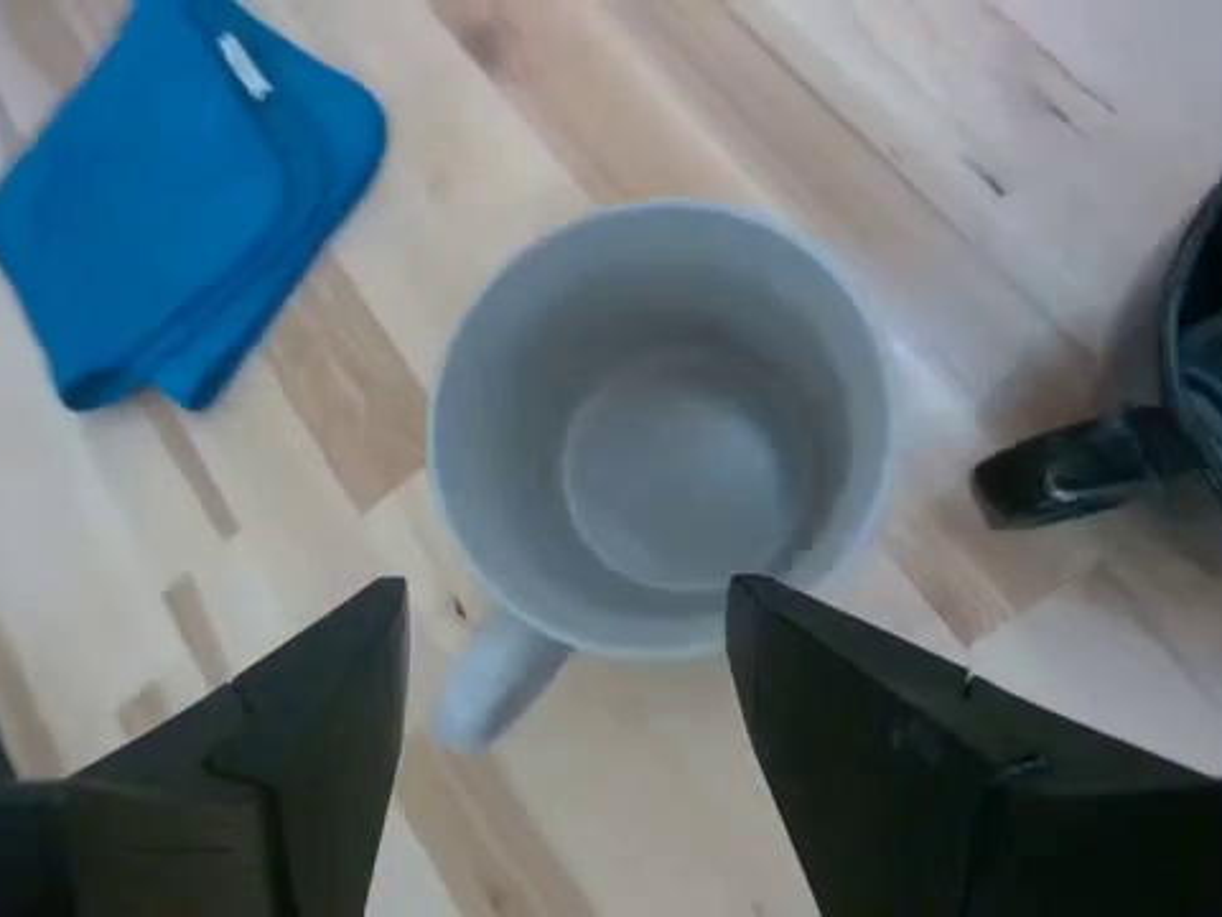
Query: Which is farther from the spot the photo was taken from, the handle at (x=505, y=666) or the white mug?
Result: the white mug
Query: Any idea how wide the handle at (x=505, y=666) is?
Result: My estimate is 2.1 cm.
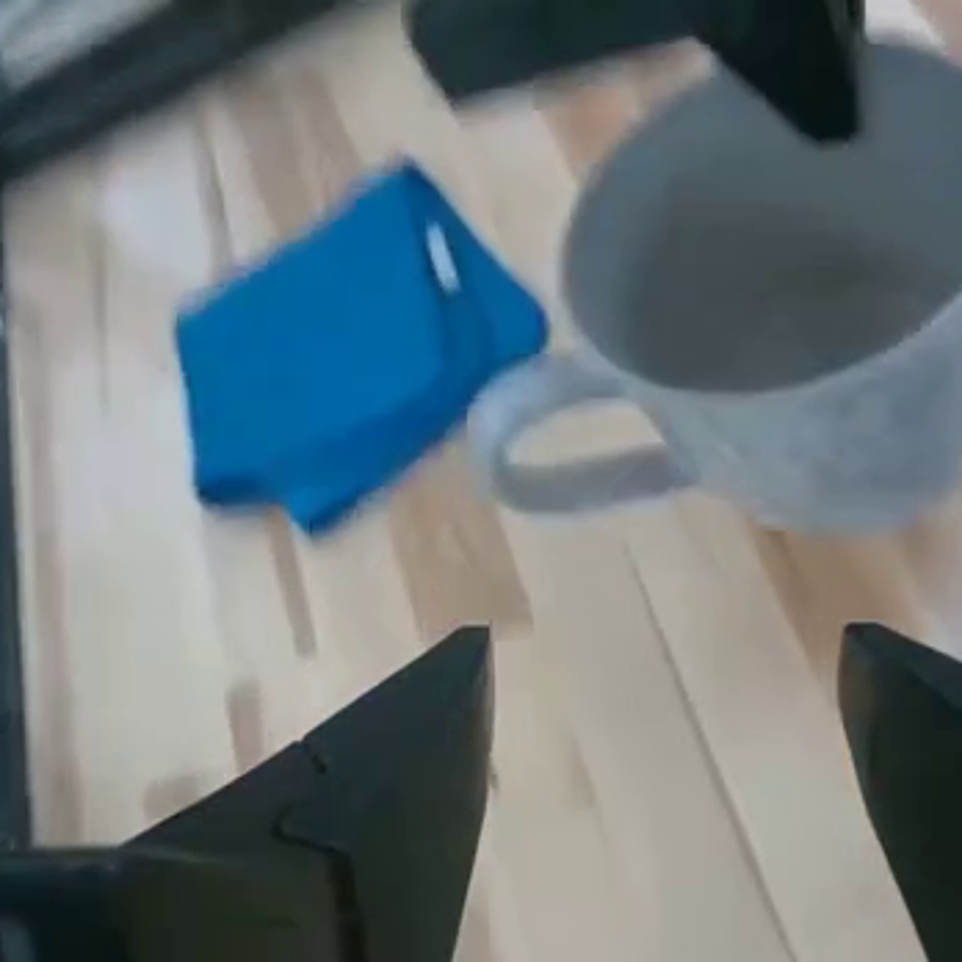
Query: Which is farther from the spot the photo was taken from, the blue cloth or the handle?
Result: the blue cloth
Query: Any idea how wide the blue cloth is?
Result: My estimate is 16.5 cm.
